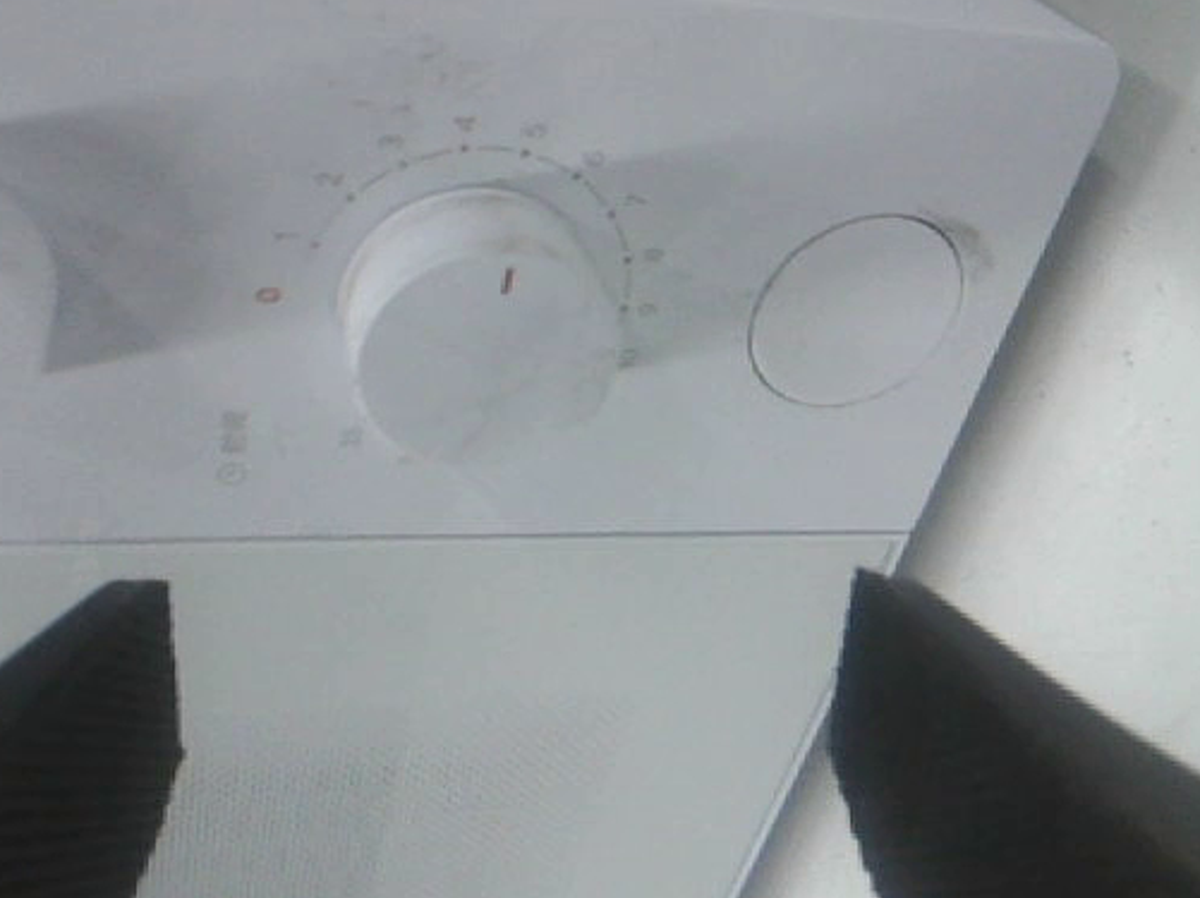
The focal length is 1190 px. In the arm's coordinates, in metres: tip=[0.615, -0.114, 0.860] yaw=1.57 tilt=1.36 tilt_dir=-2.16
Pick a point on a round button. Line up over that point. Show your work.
Round button: at (477, 307)
Where the gripper would land: right of the picture
Offset right in the picture ≈ -0.028 m
Offset up in the picture ≈ 0.044 m
Picture right, in the arm's axes = (cos(yaw), sin(yaw)) = (cos(1.57), sin(1.57)) = (0.001, 1.000)
Picture up, in the arm's axes = (-sin(yaw), cos(yaw)) = (-1.000, 0.001)
Move = offset right * picture right + offset up * picture up = -0.028 * (0.001, 1.000) + 0.044 * (-1.000, 0.001) = (-0.044, -0.028) m
Target = tip + move = (0.615, -0.114) + (-0.044, -0.028) = (0.571, -0.142) m
Length of the move = sqrt((-0.044)^2 + (-0.028)^2) = 0.052 m
Lined up already (within 0.02 m)? 0.052 >= 0.02, so no
